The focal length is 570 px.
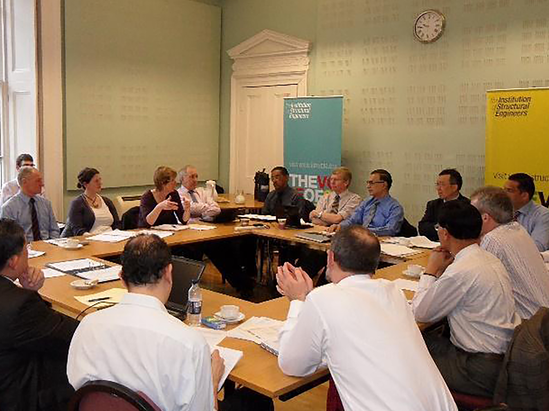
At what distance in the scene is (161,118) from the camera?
26.8 ft

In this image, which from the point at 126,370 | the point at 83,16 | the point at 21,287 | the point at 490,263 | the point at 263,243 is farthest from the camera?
the point at 83,16

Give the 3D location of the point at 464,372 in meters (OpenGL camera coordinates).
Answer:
(0.85, -0.75, -2.70)

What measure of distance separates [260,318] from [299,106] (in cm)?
529

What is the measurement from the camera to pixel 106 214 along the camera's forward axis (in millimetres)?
5396

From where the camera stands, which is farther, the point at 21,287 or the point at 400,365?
the point at 21,287

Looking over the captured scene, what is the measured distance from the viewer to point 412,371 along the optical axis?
1811mm

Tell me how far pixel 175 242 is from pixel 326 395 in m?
1.79

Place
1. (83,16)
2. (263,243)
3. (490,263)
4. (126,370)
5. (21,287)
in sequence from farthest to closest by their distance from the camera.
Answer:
(83,16) > (263,243) > (490,263) > (21,287) > (126,370)

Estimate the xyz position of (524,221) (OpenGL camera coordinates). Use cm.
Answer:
(210, -13, -507)

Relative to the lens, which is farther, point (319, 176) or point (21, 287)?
point (319, 176)

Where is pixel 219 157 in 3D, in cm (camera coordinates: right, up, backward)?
(-89, 77, -919)

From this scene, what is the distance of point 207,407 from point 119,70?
6.55 metres

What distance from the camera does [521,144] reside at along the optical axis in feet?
19.9

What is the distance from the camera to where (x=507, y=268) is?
9.93 feet

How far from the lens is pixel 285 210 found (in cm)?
571

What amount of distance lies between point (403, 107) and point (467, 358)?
16.2 ft

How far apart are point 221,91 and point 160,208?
402 cm

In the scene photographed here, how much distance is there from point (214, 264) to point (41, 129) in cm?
274

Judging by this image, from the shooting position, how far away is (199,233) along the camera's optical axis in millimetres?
5195

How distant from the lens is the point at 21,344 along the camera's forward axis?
2.03 metres

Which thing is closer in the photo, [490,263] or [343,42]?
[490,263]

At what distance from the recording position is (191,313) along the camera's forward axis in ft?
8.97
